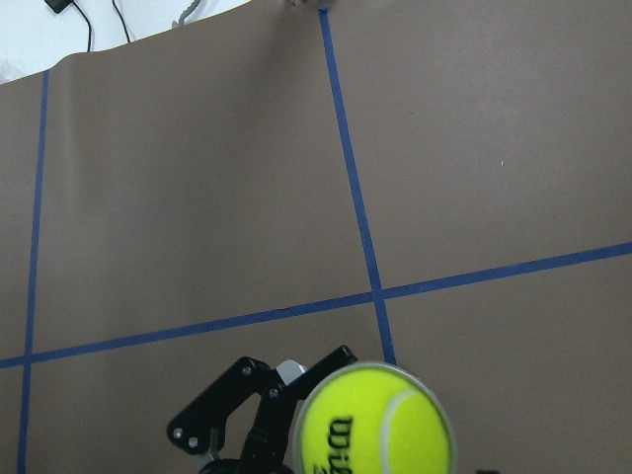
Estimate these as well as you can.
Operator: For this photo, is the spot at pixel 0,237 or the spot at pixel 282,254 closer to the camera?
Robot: The spot at pixel 282,254.
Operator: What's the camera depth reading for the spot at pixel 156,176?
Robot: About 54.6 cm.
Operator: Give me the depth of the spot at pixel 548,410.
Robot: About 38.1 cm.
